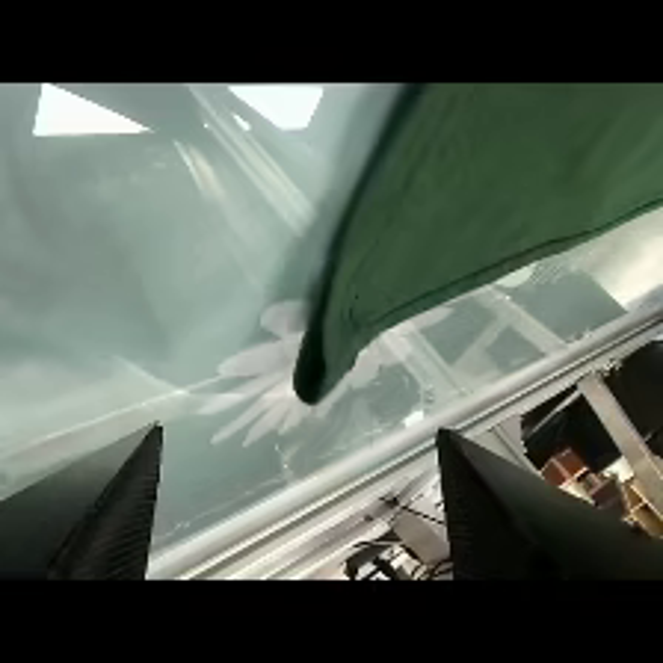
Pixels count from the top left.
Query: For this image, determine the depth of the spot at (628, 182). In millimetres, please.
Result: about 293 millimetres
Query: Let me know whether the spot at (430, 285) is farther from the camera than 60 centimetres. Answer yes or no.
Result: no
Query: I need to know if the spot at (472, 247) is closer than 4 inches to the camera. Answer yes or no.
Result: no
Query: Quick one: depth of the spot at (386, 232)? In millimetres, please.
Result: about 198 millimetres
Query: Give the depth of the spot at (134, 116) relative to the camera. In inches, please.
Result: about 4.6 inches
